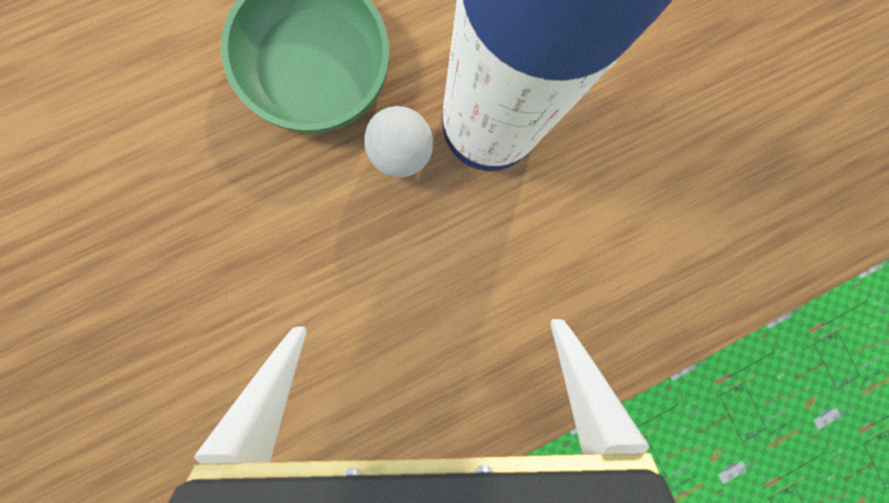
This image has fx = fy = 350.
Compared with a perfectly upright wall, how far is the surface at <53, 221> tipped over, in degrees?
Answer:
90 degrees
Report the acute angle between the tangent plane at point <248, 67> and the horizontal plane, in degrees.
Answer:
48 degrees
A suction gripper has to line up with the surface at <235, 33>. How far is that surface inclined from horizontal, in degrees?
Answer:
82 degrees
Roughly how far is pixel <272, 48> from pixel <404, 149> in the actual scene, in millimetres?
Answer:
126 mm
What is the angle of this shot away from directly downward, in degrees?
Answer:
4 degrees
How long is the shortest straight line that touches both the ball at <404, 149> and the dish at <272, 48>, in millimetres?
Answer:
9 mm
